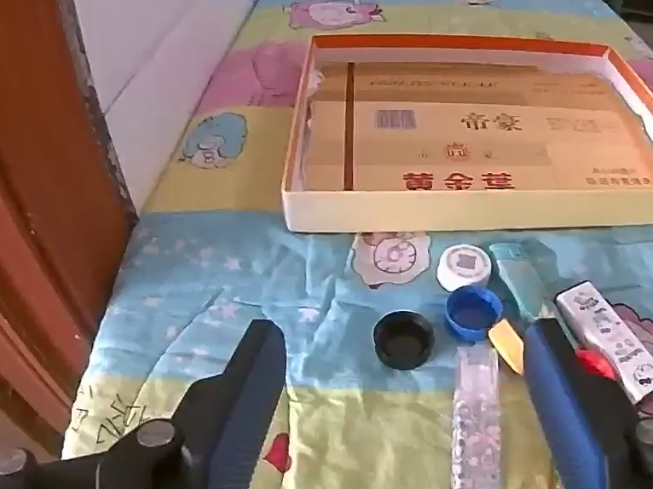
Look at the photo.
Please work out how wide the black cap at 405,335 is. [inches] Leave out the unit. 1.2
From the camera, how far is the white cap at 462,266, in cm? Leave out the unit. 29.2
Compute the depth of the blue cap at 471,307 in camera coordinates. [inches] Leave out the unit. 11.1
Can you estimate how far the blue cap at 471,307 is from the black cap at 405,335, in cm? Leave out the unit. 4.2
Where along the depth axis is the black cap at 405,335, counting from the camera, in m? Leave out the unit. 0.262
